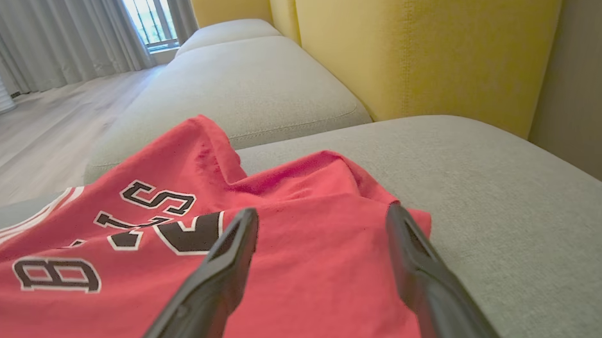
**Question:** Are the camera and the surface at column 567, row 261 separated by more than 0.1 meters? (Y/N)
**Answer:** Y.

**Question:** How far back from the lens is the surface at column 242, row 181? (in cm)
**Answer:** About 29.6 centimeters.

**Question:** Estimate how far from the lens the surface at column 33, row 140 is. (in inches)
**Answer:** About 75.2 inches.

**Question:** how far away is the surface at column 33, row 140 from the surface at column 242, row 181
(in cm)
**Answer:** About 222.3 centimeters.

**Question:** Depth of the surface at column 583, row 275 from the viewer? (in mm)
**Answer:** About 188 millimeters.

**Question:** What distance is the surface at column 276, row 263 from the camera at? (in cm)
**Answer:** About 20.4 centimeters.

